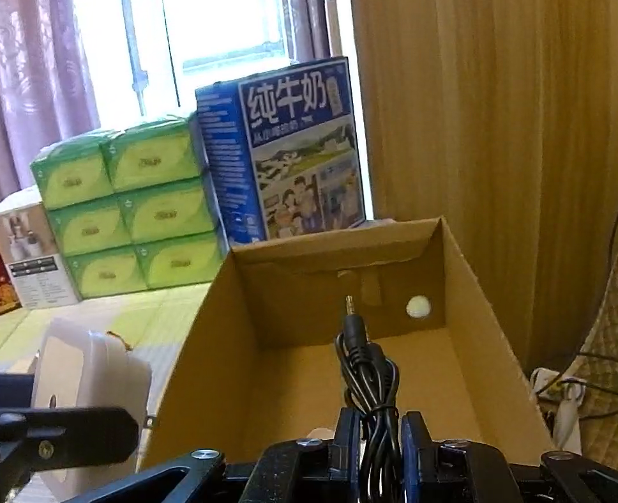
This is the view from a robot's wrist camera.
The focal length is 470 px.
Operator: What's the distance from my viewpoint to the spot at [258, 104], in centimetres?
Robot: About 59.5 centimetres
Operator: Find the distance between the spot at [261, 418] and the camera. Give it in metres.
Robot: About 0.430 metres
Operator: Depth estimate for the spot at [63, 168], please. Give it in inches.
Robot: About 24.7 inches
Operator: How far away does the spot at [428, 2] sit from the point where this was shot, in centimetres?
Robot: About 65.1 centimetres
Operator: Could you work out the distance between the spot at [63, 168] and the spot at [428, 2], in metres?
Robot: About 0.589 metres
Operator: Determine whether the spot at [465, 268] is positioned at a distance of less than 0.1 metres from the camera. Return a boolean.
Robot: False
